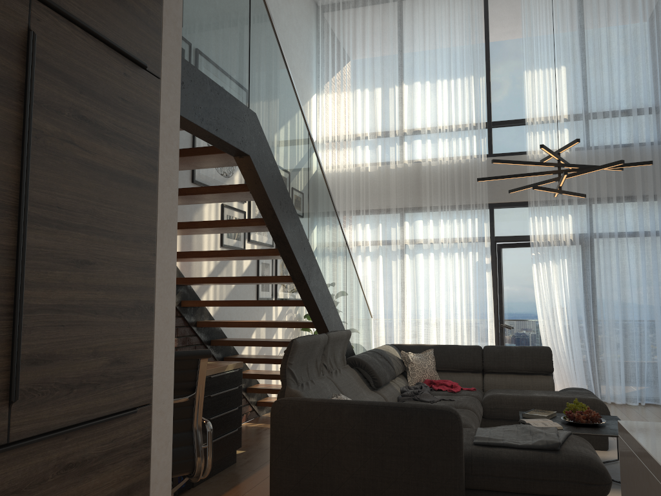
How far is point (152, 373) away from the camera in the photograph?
6.48 ft

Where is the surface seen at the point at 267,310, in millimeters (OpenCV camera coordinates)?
(-701, 694, 6373)

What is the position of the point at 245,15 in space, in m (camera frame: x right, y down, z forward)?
(-0.49, -1.33, 3.28)

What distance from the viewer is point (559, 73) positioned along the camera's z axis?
7.18m

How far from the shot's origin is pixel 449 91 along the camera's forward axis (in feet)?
25.0

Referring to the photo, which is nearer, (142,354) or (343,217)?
(142,354)

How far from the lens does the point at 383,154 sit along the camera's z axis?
25.4ft

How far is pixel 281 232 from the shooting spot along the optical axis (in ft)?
11.9

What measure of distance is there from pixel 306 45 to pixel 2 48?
6.95m

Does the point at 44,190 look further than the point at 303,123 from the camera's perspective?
No

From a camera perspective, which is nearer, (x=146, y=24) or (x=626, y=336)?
(x=146, y=24)

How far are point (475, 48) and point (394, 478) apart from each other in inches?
243

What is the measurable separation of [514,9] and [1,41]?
25.1 ft

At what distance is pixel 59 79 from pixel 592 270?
6.73 m

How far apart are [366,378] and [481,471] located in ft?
5.52

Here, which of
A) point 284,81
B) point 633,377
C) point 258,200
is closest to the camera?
point 258,200

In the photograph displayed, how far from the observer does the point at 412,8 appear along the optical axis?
7.90 metres

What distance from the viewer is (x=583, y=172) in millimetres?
3998

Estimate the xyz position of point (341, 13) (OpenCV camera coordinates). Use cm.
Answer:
(16, -334, 816)

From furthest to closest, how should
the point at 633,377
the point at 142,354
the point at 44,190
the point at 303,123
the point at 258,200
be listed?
1. the point at 633,377
2. the point at 303,123
3. the point at 258,200
4. the point at 142,354
5. the point at 44,190

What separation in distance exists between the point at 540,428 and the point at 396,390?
1631 mm

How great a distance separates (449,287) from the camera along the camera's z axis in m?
7.49

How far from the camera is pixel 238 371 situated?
4.30 meters
